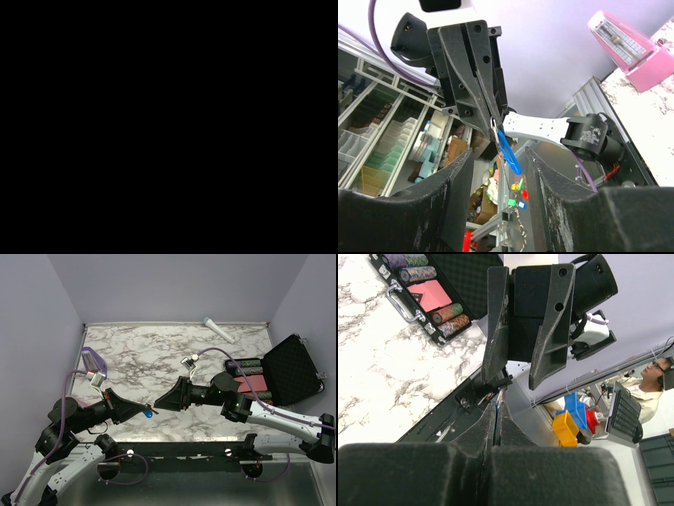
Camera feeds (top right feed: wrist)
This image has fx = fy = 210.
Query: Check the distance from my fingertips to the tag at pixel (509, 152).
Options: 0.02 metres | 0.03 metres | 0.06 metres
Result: 0.03 metres
